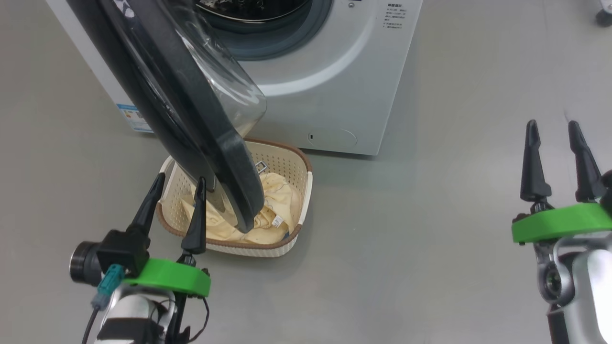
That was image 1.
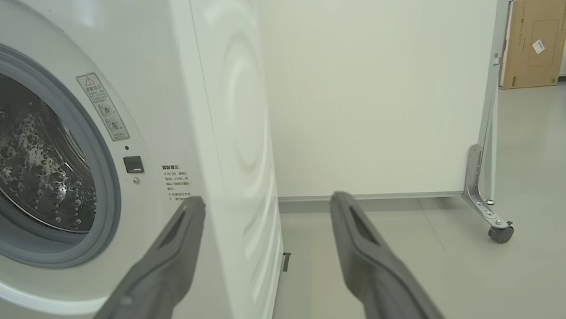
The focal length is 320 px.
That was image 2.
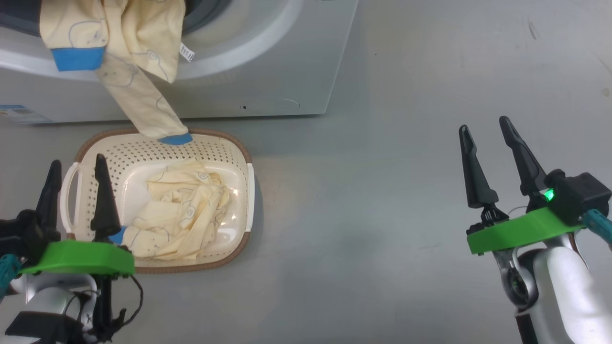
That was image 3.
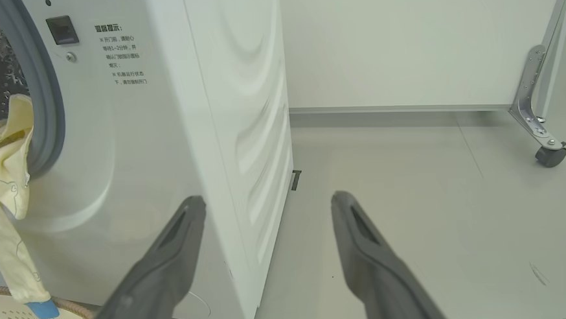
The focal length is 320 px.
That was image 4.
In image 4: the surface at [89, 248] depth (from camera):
0.422 metres
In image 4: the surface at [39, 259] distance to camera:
0.472 metres
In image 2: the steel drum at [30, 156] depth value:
0.536 metres
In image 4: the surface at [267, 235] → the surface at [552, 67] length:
0.844 metres
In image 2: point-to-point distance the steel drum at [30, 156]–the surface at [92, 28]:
0.355 metres
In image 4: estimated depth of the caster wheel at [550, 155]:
0.748 metres
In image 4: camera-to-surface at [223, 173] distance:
0.351 metres
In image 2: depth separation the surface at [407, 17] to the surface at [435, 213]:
0.202 metres
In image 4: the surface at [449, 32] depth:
0.790 metres
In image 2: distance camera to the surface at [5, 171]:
0.521 metres
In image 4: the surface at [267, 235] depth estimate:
0.569 metres
